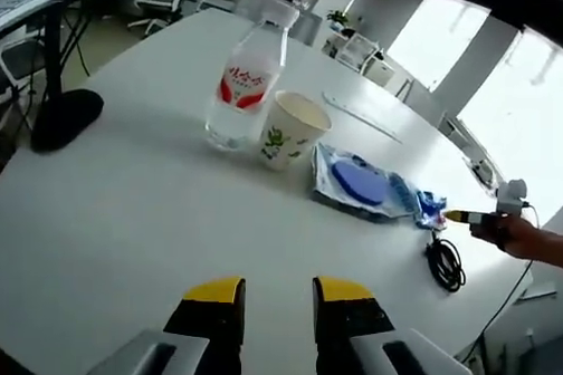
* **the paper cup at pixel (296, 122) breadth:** 6.1 cm
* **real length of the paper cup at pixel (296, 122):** 9.5 cm
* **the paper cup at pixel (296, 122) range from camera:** 23.6 cm
